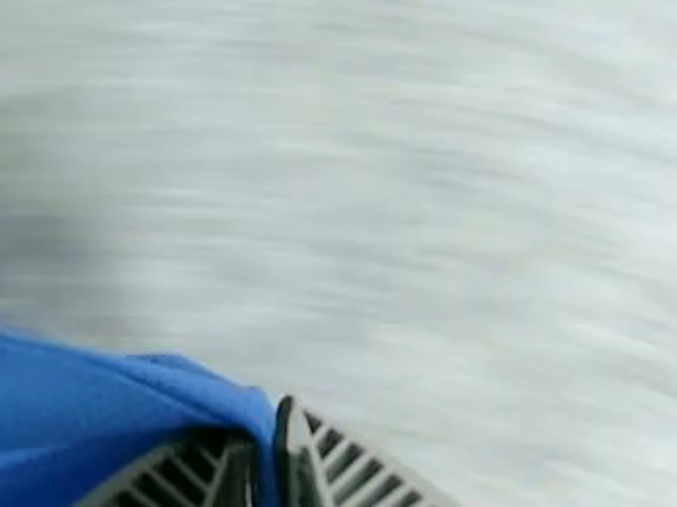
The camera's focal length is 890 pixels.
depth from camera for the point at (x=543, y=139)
about 6.4 inches
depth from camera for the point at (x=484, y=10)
about 6.3 inches
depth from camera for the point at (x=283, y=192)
about 6.0 inches
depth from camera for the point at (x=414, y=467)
about 6.2 inches
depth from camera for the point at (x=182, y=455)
about 4.6 inches
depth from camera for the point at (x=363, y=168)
about 6.1 inches
